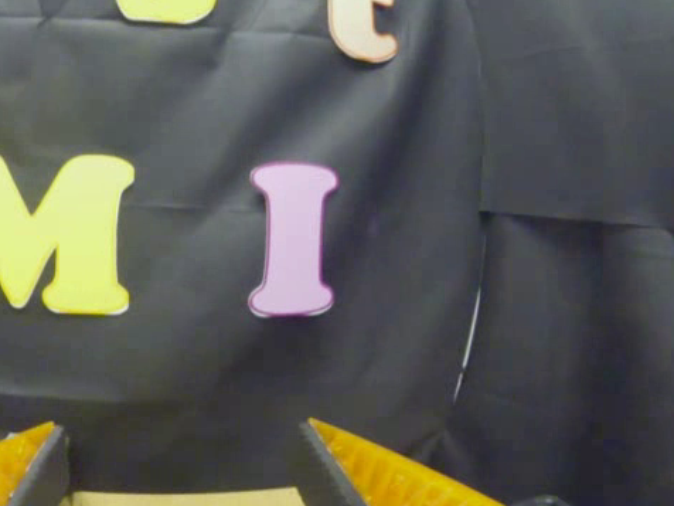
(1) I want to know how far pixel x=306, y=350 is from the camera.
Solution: 83.7 cm
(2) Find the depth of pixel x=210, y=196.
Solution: 74.9 cm
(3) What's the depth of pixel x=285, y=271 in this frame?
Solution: 79.8 cm
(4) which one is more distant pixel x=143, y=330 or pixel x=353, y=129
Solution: Pixel x=353, y=129
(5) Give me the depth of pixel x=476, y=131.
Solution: 96.1 cm
